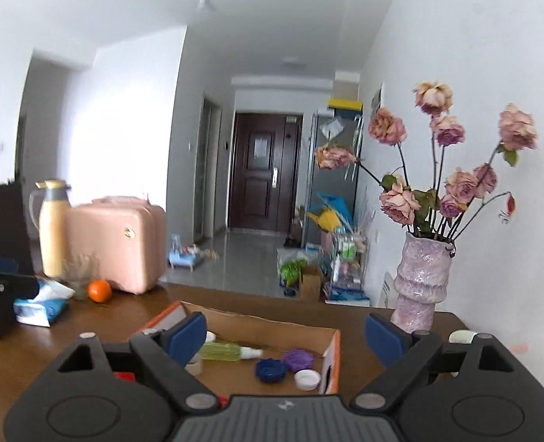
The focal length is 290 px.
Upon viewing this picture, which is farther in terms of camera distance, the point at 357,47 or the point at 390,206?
the point at 357,47

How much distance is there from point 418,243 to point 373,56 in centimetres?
259.0

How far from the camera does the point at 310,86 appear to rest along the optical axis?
4.300 m

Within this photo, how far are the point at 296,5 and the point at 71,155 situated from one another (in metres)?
3.050

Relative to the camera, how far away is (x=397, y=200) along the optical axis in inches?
17.68

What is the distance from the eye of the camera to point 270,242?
4.456m

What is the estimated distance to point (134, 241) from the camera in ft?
2.179

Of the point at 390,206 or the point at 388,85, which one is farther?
the point at 388,85

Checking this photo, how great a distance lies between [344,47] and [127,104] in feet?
8.043

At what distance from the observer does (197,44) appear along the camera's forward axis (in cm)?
289.6

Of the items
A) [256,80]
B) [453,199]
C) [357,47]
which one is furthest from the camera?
[256,80]

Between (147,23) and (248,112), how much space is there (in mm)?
2631

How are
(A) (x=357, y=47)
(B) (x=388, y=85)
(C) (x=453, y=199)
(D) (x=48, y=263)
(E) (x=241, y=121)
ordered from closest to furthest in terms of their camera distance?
(C) (x=453, y=199)
(D) (x=48, y=263)
(B) (x=388, y=85)
(A) (x=357, y=47)
(E) (x=241, y=121)

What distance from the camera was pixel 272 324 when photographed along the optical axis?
513 mm

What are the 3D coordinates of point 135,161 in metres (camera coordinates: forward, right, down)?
(2.831, -1.473, -0.666)

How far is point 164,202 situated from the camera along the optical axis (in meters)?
2.868

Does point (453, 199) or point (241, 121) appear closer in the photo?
point (453, 199)

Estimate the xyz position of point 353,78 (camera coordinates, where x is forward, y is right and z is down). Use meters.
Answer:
(3.404, 1.042, -1.929)

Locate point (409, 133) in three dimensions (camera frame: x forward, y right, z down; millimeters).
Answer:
(1370, 722, -483)

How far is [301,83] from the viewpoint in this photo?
4.293 m

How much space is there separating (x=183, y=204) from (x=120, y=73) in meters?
1.814

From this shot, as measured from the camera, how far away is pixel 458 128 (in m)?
0.382

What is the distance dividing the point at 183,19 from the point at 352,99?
229.7cm
